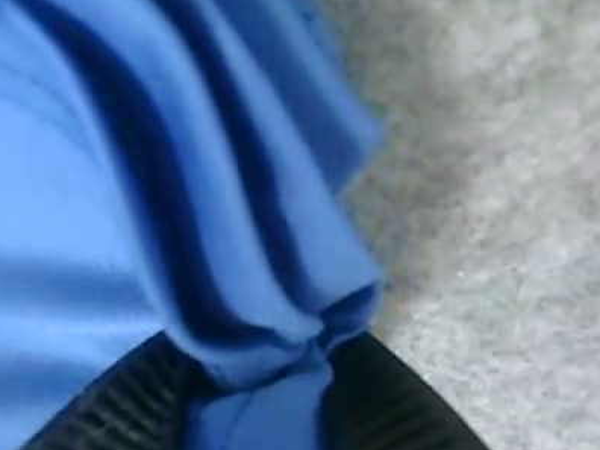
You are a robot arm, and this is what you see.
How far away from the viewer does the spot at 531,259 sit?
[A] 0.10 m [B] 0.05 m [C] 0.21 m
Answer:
A
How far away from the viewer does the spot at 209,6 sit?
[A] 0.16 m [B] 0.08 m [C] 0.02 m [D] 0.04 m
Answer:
B
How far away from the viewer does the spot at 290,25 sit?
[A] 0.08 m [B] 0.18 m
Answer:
A
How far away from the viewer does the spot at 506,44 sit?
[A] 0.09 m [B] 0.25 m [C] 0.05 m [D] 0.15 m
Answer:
A
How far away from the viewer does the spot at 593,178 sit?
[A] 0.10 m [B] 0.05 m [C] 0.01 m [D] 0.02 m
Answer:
A
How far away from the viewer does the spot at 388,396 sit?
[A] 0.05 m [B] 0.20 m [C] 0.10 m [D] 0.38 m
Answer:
C
